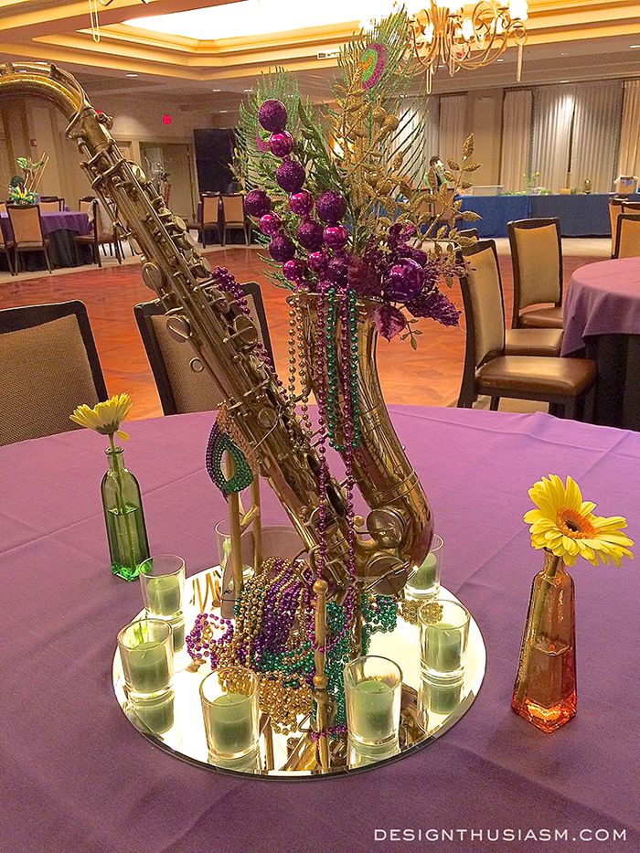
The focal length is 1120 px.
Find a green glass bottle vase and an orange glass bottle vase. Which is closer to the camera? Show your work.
Green glass bottle vase: at (123, 517), depth ≈ 112.2 cm
Orange glass bottle vase: at (548, 650), depth ≈ 87.1 cm
Compare the depths: 87.1 < 112.2
Closer: orange glass bottle vase
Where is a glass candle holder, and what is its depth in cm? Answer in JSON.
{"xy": [230, 712], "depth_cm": 84.6}
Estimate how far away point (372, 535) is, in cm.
91.1
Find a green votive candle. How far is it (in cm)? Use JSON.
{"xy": [372, 709], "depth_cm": 85.4}
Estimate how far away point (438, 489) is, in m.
1.30
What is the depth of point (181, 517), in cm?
125.5
